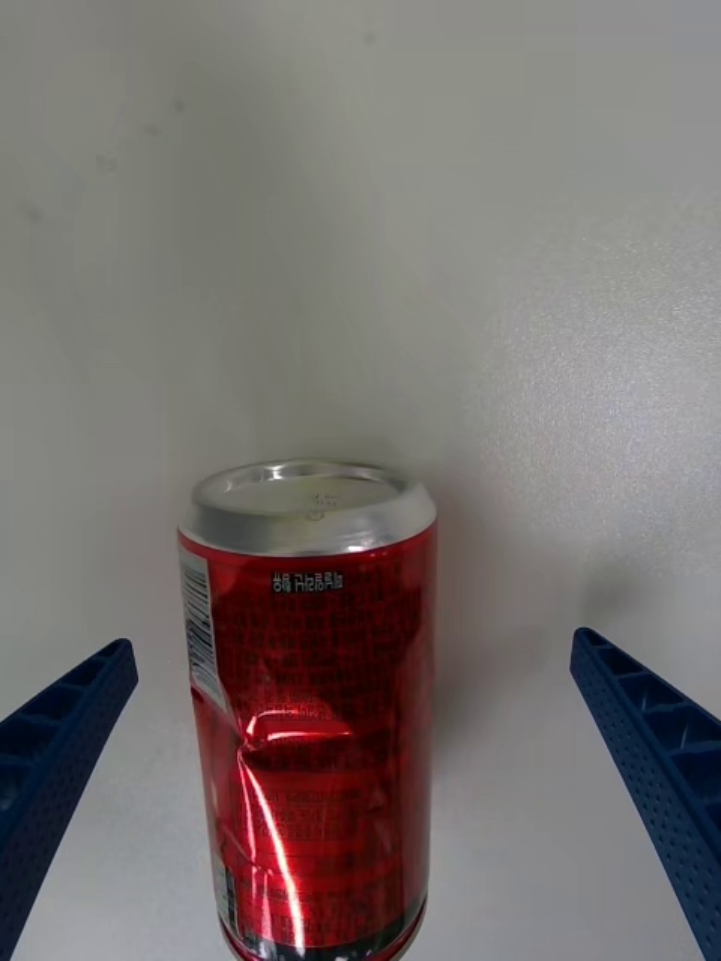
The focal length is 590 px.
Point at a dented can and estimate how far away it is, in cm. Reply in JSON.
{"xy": [314, 706], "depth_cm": 10.7}
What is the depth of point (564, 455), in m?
0.135
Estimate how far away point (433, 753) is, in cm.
16.0
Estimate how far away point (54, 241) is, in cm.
14.3
